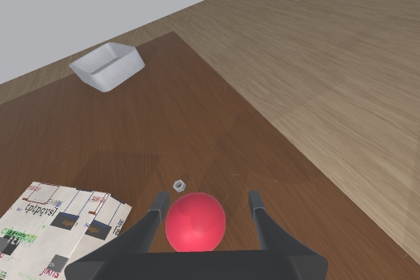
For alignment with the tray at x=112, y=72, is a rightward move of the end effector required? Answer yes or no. no
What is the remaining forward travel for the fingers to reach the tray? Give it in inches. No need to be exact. 13 inches
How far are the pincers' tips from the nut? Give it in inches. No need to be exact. 3 inches
